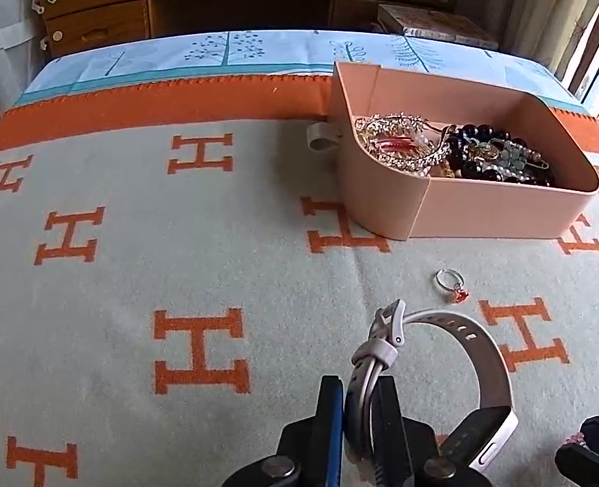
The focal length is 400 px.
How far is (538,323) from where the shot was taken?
0.647 feet

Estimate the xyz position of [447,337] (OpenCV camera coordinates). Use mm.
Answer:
(75, 47, 192)

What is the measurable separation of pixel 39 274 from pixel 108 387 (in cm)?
9.2

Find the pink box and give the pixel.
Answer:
(483,214)

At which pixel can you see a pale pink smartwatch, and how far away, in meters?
(483, 362), 0.127 meters

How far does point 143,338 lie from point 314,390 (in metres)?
0.088

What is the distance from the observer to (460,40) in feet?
2.489

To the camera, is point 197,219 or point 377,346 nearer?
point 377,346

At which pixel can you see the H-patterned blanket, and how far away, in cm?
(103,342), 18.4 cm

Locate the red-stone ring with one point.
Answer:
(451, 285)

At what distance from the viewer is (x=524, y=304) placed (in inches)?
8.10

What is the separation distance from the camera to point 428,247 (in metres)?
0.229

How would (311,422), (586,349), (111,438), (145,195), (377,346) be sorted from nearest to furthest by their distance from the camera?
1. (311,422)
2. (377,346)
3. (111,438)
4. (586,349)
5. (145,195)

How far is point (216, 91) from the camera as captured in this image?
1.085 ft

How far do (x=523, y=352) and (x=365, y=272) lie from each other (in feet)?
0.322

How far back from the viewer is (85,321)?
191 mm

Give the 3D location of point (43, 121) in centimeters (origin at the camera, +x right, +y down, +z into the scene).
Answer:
(-24.2, -12.0, 31.3)

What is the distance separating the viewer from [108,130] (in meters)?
0.296

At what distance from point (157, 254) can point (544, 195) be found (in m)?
0.228

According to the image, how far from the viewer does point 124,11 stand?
2.980ft

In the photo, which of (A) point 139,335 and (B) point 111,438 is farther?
(A) point 139,335
